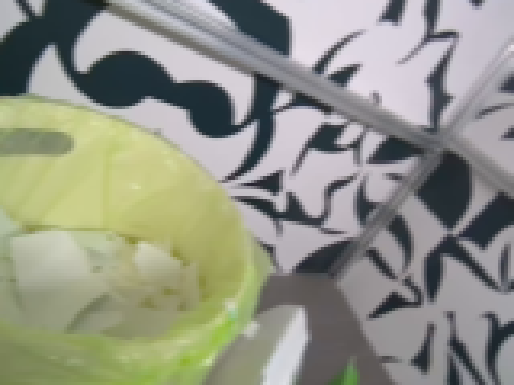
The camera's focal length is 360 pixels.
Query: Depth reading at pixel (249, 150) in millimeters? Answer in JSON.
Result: {"estimate_mm": 645}
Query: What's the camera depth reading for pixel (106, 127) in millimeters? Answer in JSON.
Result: {"estimate_mm": 396}
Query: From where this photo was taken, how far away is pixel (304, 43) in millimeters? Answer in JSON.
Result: {"estimate_mm": 557}
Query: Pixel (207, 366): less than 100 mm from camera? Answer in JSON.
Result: {"estimate": false}
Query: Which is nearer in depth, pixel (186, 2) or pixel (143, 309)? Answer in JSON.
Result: {"estimate": "pixel (143, 309)"}
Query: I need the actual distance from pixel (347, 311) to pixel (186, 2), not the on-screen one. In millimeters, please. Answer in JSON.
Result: {"estimate_mm": 738}
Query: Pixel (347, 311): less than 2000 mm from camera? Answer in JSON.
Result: {"estimate": true}
